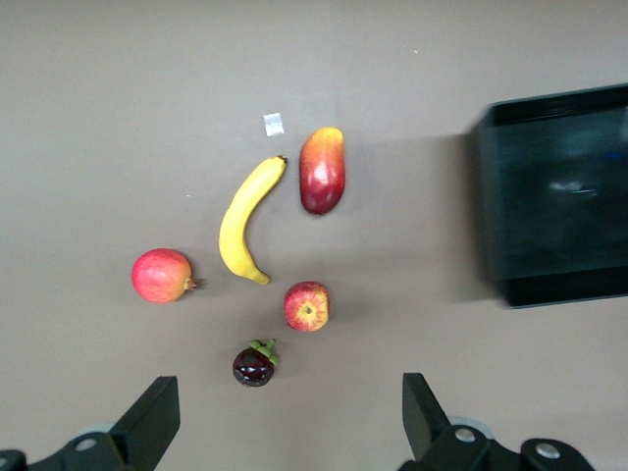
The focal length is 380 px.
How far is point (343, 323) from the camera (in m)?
0.601
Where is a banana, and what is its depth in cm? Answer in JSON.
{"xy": [236, 255], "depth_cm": 54.0}
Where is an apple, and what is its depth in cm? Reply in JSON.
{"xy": [306, 299], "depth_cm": 53.1}
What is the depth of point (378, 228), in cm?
57.9
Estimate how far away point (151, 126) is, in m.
0.542
